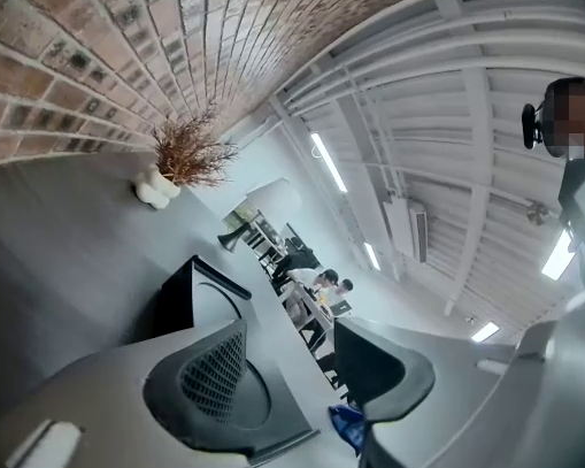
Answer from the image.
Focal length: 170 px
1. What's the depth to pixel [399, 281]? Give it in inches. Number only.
173.6
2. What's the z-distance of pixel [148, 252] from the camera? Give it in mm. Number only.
262
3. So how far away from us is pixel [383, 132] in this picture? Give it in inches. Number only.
76.2
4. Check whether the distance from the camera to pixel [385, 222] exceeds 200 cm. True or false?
True
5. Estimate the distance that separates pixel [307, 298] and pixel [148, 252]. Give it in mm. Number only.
1601
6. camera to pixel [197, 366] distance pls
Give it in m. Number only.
0.060
